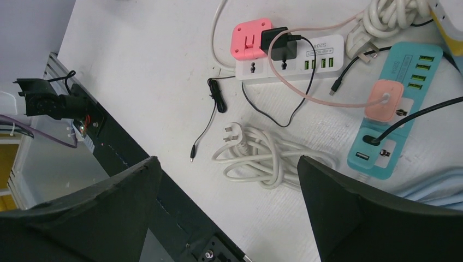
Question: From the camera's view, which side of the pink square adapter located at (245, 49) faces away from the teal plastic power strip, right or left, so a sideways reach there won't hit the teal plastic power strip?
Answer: left

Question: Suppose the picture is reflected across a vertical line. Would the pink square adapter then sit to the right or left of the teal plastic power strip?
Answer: right

